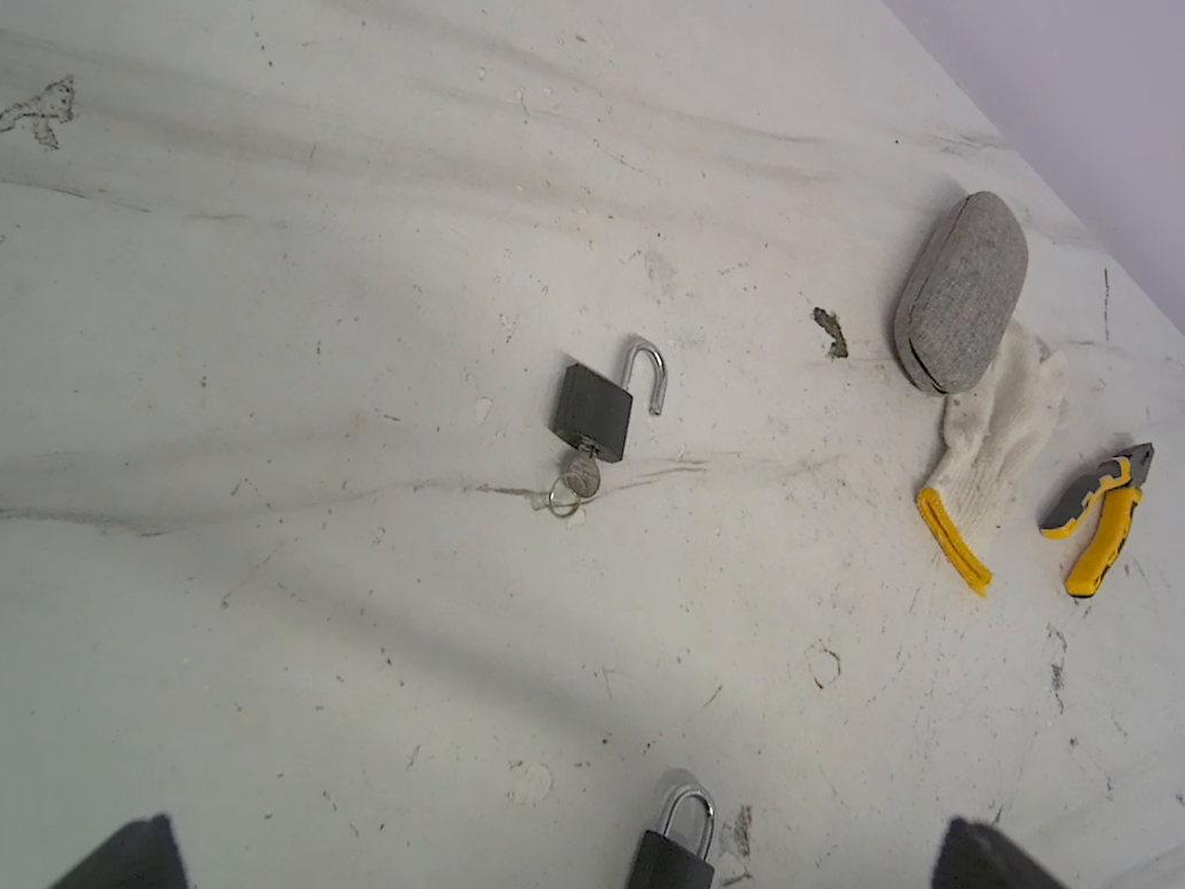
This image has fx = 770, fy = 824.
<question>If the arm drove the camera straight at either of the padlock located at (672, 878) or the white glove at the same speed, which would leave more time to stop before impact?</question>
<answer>the white glove</answer>
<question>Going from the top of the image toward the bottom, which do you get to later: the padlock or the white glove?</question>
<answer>the padlock</answer>
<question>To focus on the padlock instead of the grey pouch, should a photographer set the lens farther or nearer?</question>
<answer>nearer</answer>
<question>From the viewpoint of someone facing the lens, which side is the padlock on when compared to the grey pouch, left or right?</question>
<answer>right</answer>
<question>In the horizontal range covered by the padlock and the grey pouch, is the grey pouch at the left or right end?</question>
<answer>right</answer>
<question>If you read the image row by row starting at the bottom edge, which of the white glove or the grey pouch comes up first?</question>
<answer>the white glove</answer>
